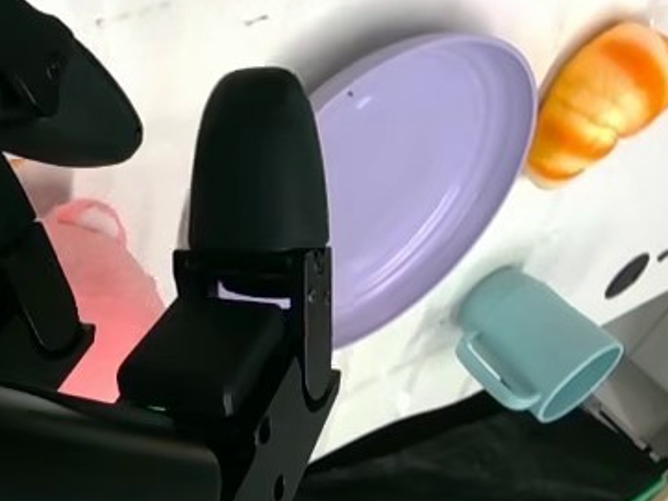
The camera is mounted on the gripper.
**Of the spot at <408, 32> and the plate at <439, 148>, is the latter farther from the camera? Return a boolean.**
true

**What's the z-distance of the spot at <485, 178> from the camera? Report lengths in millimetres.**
Roughly 446 millimetres from the viewpoint.

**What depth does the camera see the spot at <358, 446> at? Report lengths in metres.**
The spot at <358, 446> sits about 1.003 metres away.

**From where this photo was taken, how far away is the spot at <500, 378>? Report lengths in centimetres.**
It's about 54.9 centimetres away.

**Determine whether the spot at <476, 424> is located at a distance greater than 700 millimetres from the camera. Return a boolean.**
true

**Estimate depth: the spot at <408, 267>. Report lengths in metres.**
The spot at <408, 267> sits about 0.467 metres away.

